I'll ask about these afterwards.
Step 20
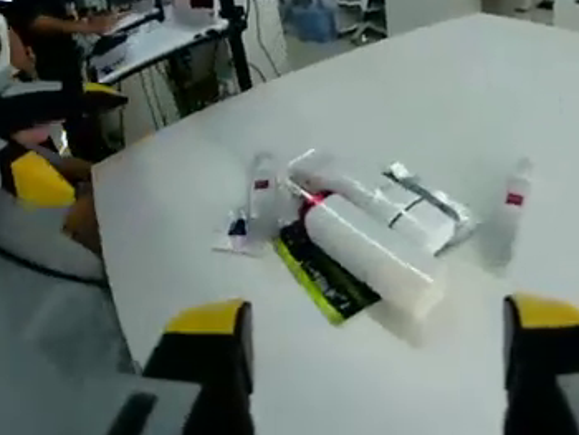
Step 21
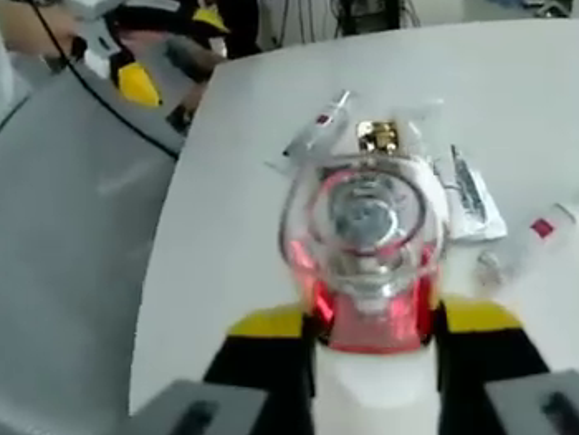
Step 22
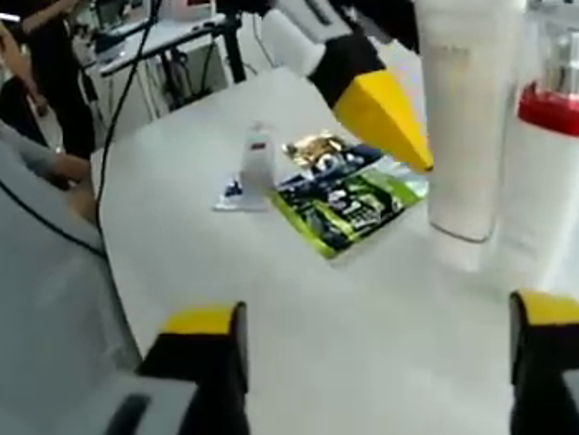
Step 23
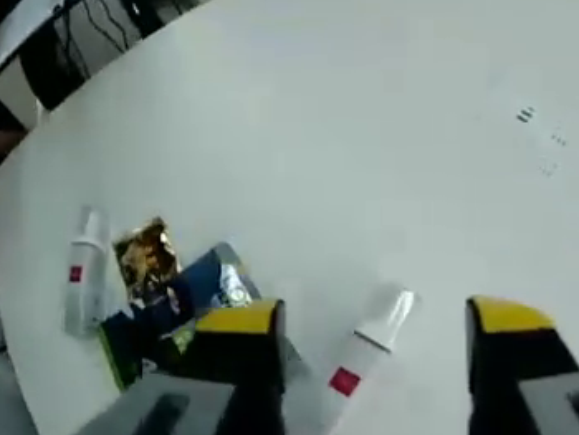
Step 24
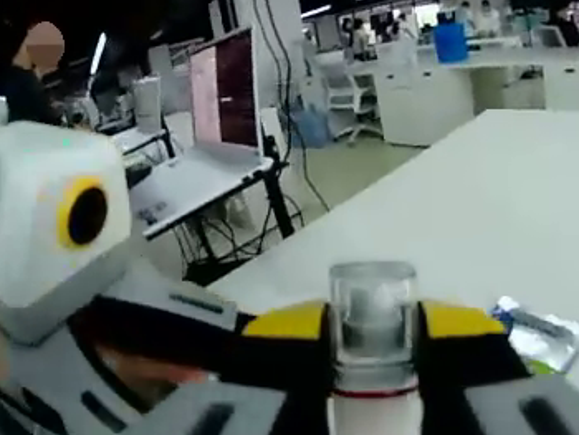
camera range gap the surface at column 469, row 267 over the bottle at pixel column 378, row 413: 31.8 cm
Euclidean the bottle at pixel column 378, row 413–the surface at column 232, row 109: 62.7 cm
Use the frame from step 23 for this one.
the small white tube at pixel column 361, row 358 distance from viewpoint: 19.1 cm
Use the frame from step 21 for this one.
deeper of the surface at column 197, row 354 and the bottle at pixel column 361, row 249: the surface at column 197, row 354
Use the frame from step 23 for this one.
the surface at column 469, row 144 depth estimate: 26.1 cm
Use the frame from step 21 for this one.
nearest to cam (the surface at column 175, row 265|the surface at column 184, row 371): the surface at column 184, row 371
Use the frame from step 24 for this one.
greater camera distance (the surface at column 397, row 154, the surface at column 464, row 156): the surface at column 397, row 154
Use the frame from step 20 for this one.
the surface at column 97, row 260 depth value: 35.4 cm
